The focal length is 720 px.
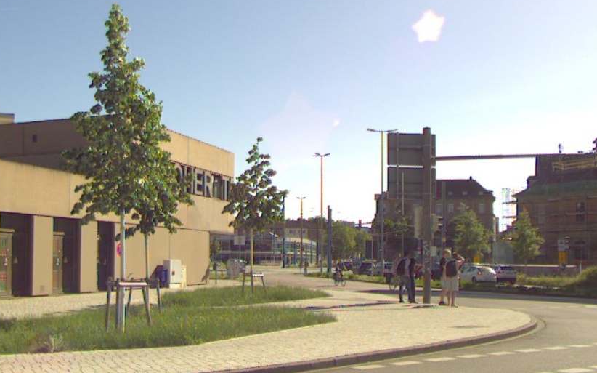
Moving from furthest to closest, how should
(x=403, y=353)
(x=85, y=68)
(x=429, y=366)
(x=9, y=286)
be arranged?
(x=9, y=286) → (x=85, y=68) → (x=403, y=353) → (x=429, y=366)

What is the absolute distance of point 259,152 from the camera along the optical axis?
89.0 ft

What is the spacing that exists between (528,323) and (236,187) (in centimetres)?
1290

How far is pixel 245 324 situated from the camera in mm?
14386

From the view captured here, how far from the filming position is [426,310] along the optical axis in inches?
768

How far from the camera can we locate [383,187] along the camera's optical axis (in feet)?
89.1

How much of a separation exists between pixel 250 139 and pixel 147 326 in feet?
50.5

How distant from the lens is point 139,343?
1129 cm

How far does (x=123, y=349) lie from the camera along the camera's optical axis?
1048 centimetres

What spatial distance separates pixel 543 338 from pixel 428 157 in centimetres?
1484

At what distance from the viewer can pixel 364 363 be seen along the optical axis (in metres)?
9.86

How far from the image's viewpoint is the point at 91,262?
2834 cm

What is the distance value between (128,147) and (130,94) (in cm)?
95

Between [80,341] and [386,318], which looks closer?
[80,341]

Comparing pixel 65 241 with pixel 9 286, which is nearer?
pixel 9 286

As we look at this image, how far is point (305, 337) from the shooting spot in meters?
12.3

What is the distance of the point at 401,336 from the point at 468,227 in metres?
68.9

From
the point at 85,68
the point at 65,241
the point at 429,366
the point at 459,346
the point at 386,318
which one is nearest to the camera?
the point at 429,366

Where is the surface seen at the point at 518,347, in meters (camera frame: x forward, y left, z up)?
(11.83, -3.46, -2.47)

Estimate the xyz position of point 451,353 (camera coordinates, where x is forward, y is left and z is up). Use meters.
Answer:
(10.97, -2.25, -2.41)

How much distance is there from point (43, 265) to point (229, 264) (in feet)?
112

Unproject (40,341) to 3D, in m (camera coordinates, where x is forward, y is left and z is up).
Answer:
(11.02, 4.17, -2.39)

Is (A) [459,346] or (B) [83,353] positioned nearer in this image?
(B) [83,353]
